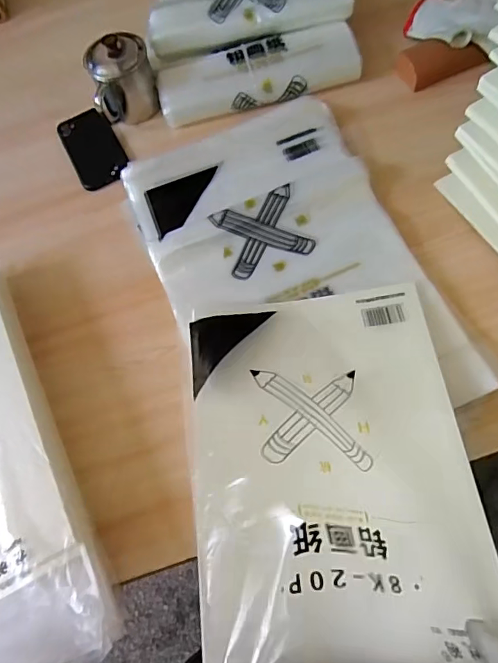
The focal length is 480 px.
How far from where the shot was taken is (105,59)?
2.247 ft

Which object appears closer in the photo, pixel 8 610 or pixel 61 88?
pixel 8 610

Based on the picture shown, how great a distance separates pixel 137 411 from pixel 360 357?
0.863 feet

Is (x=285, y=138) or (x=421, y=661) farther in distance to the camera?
(x=285, y=138)

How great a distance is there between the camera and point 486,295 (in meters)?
0.560

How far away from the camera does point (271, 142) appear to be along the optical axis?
66.6 cm

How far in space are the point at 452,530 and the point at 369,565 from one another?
0.090 metres

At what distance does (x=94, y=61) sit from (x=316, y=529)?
2.231ft

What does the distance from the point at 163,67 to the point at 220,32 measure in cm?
9.6

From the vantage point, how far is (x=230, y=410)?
465 millimetres

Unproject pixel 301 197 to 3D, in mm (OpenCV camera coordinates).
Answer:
(69, -174, 624)

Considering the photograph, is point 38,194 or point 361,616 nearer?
point 361,616

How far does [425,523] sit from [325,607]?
0.122 metres

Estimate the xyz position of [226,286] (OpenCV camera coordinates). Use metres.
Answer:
(-0.027, -0.056, 0.592)

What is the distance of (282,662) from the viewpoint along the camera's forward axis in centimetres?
33.6

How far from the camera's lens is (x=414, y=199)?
631 mm

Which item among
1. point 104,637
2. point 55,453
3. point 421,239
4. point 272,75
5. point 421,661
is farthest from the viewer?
point 272,75

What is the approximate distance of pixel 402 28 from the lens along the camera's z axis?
72.3 centimetres

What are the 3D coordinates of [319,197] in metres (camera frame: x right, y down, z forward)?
(0.091, -0.172, 0.620)

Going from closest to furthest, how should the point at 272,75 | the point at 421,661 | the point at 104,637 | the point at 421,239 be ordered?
the point at 421,661 < the point at 104,637 < the point at 421,239 < the point at 272,75

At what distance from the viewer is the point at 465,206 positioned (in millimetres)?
603

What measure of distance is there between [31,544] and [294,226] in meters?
0.455

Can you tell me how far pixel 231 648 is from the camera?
36.6 centimetres
